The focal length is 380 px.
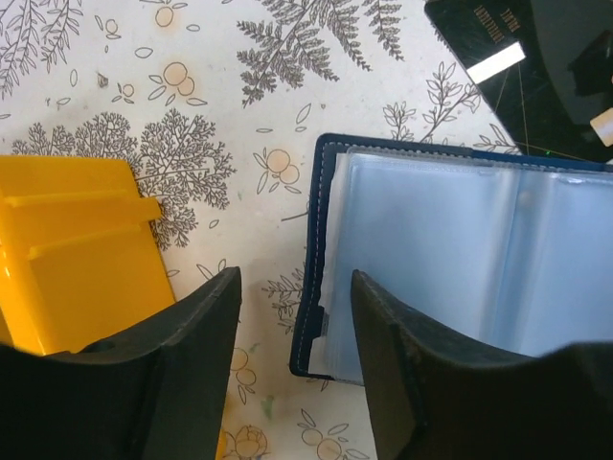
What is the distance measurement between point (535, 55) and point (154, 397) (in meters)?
0.158

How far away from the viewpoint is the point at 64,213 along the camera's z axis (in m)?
0.120

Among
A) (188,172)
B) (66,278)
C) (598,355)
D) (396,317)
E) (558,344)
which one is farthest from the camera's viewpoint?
(188,172)

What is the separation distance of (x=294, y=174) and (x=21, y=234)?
9.7 cm

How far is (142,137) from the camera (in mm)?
171

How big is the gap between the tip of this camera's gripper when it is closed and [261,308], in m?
0.031

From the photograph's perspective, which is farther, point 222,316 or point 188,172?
point 188,172

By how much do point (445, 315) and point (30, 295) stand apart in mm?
145

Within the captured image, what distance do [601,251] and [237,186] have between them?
0.143 meters

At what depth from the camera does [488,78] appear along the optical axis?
0.137 metres

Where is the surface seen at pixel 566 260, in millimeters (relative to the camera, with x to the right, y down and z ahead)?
(100, 10, 138)

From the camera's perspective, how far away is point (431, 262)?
152 millimetres

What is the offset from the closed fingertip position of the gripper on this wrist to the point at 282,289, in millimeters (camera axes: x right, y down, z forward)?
(-6, 7, 18)

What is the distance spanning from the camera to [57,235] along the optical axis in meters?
0.115

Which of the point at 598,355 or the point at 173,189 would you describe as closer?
the point at 598,355

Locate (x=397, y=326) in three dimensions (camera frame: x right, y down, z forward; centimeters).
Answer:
(2.3, 2.2, 8.8)

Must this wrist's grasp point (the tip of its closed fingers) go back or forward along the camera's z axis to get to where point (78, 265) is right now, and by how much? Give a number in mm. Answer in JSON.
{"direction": "back", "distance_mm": 29}

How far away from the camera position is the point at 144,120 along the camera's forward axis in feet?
0.556

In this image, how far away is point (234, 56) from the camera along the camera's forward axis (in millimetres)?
156

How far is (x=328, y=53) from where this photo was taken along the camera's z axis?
0.486ft

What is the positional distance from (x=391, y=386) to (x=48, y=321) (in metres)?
0.095

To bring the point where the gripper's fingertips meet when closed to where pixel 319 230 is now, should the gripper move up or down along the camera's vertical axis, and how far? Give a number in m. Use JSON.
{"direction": "up", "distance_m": 0.019}

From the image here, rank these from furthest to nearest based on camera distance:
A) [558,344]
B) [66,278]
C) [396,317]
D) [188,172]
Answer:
1. [188,172]
2. [558,344]
3. [66,278]
4. [396,317]

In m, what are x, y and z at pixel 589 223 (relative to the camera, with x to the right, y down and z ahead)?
(0.106, -0.003, 0.135)

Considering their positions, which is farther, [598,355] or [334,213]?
[334,213]

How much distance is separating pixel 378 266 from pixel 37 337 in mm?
119

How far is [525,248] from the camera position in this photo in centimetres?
14.3
